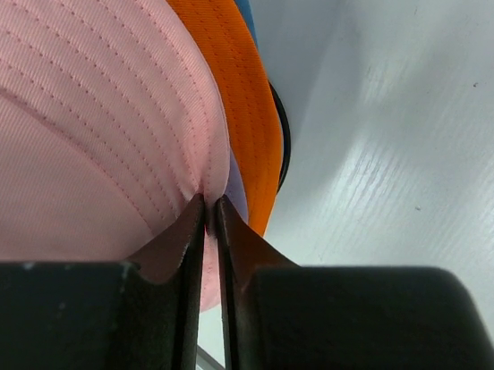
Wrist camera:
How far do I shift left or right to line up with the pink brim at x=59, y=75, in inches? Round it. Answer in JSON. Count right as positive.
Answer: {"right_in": -2}
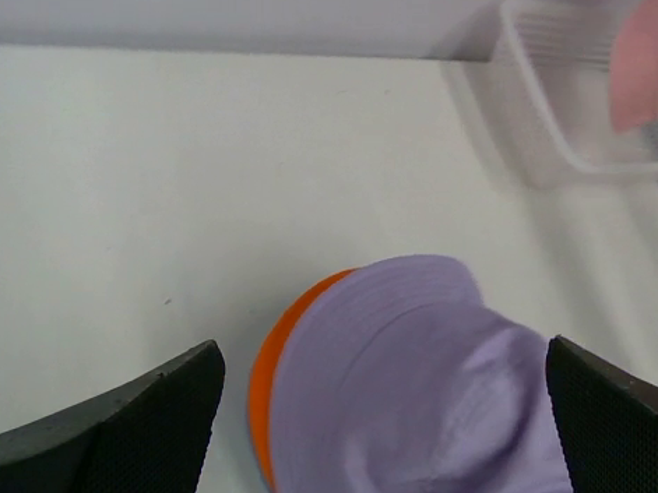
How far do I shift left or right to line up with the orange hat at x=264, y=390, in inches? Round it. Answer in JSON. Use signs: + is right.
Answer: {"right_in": -3}
